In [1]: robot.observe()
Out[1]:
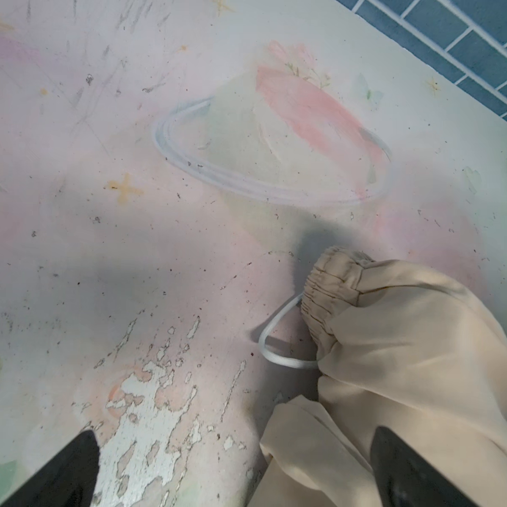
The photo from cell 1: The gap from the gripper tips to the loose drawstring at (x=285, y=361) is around 5.5 in.
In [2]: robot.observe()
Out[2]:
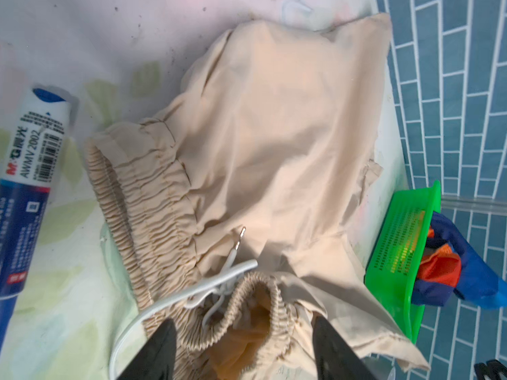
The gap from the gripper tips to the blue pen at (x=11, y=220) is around 4.7 in.
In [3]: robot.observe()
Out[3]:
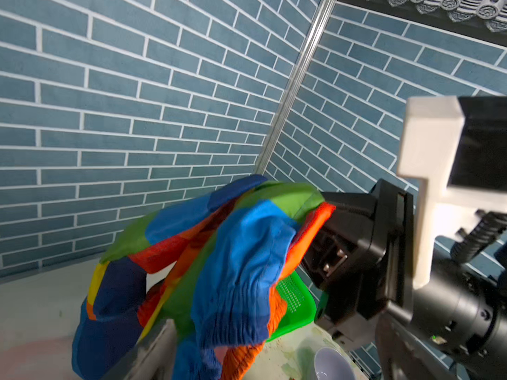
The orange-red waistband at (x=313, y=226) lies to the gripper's right.
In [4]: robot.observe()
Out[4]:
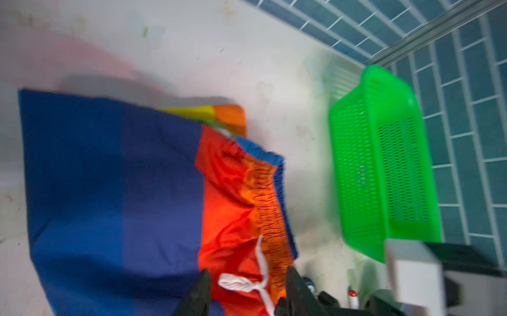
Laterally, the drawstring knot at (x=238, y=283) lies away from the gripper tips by 0.3 in left.
